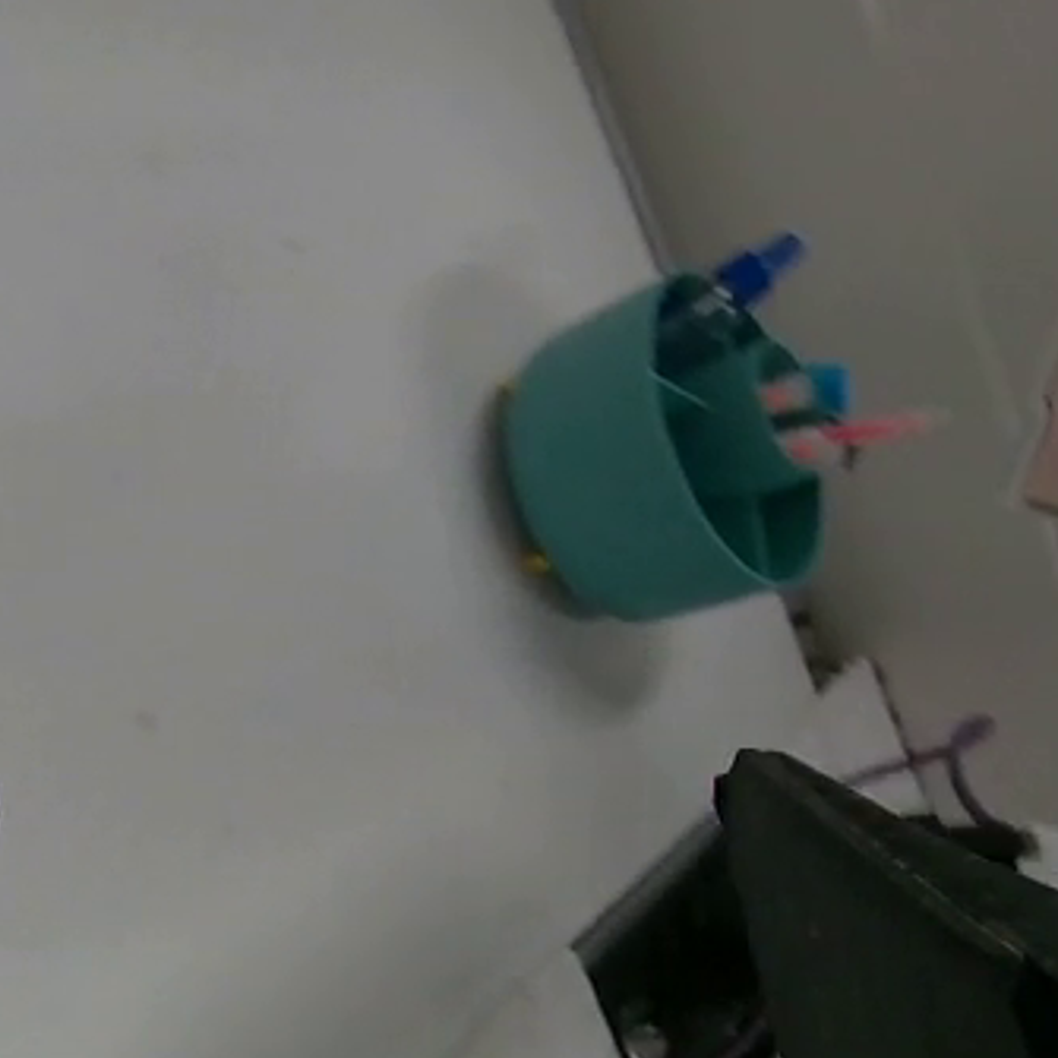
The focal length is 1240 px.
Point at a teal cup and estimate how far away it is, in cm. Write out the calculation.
Position in the image: (664, 503)
Endpoints: (621, 300), (703, 605)
Size in pixels = √((703 - 621)² + (605 - 300)²) = 316 px
Real size ≈ 13.7 cm
Depth = focal length · real size / size in pixels = 1240 · 13.7 / 316 = 53.8 cm
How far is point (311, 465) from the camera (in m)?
0.48
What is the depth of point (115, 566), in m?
0.40
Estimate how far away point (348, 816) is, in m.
0.45
